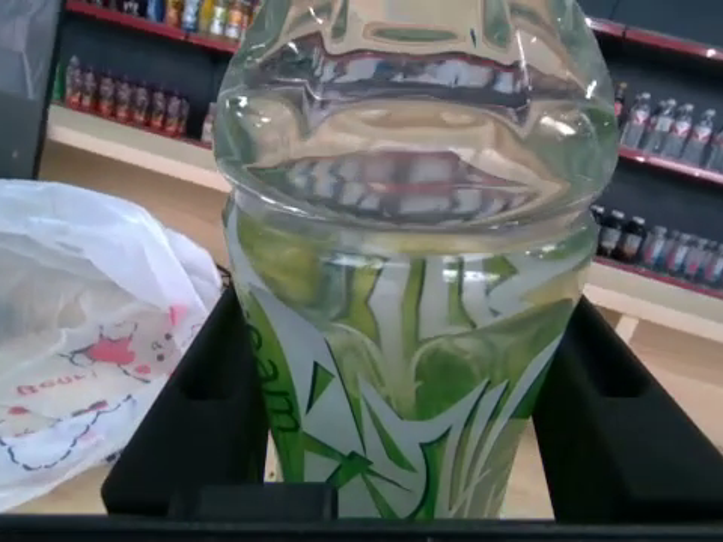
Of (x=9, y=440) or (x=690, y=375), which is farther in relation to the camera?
(x=690, y=375)

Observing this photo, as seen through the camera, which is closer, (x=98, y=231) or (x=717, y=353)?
(x=98, y=231)

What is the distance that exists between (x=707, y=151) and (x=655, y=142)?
182 millimetres

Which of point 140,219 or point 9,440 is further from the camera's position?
point 140,219

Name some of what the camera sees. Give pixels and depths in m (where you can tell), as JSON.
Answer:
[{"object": "bottle", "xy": [405, 286]}, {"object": "bag", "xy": [15, 347], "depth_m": 0.471}]

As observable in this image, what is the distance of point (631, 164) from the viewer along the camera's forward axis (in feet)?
6.128

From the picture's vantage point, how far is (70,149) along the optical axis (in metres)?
0.686

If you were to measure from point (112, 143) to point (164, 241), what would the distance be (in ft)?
0.616

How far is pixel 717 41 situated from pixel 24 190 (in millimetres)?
2408

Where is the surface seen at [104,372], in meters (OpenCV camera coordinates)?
(-0.247, 0.098, 0.473)

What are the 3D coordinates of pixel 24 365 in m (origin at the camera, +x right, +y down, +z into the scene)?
(-0.312, 0.087, 0.455)

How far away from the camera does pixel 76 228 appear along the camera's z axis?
1.575 ft

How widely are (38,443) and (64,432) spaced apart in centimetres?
1.6

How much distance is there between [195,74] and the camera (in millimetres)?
2057

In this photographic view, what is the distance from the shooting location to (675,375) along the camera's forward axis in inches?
24.61

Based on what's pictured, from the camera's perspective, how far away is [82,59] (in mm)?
2059

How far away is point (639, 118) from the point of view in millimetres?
1748

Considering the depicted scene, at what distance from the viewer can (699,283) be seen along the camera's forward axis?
1.811 meters
